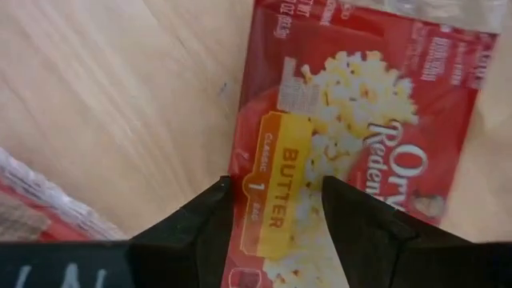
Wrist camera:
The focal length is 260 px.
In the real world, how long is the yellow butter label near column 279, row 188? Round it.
Somewhere around 6 centimetres.
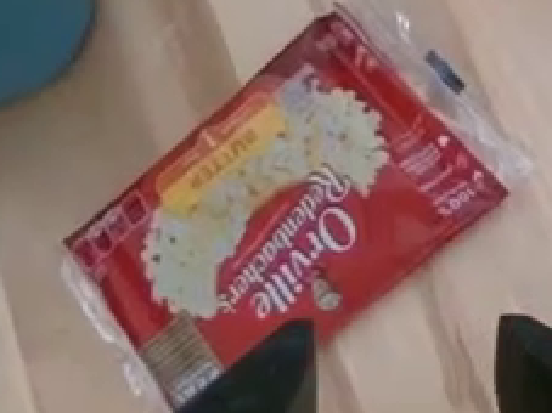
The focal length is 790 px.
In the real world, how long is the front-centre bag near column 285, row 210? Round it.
Somewhere around 17 centimetres.
